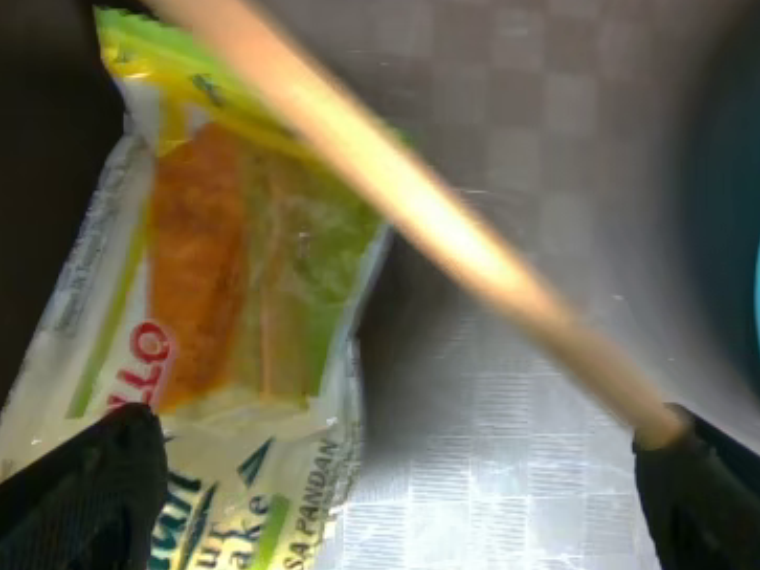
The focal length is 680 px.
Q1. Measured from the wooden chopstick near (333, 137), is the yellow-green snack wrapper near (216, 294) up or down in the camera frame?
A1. down

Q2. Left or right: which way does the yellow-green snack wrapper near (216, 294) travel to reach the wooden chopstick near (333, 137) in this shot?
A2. right

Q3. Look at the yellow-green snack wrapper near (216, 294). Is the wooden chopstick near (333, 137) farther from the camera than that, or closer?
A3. closer

